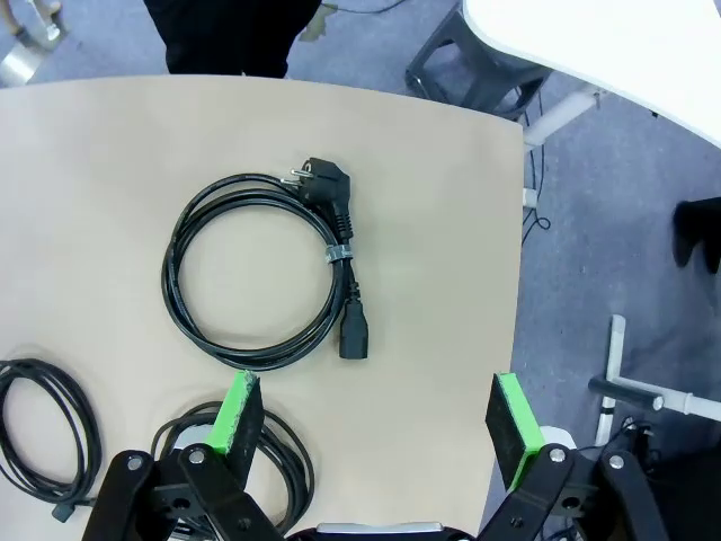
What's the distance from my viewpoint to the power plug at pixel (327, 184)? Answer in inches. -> Approx. 12.0 in
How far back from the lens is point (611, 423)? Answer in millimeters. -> Approx. 1286 mm
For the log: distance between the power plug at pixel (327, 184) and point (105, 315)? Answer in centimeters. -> Approx. 22.5 cm
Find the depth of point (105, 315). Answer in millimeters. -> Approx. 309 mm
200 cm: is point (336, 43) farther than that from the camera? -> No
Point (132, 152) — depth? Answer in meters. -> Approx. 0.317 m
